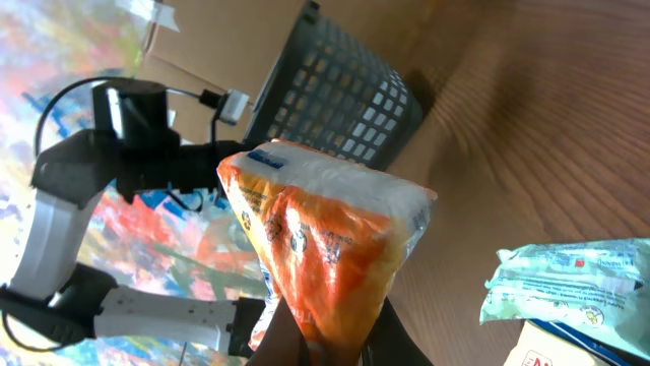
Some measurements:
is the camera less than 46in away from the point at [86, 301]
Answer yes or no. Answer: Yes.
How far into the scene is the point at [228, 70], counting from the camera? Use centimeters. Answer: 87.3cm.
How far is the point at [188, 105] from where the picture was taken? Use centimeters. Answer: 84.3cm.
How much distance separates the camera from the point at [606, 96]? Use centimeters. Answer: 29.6cm.
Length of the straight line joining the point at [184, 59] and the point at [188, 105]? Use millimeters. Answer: 126mm.
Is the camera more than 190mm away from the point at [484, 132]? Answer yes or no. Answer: Yes.
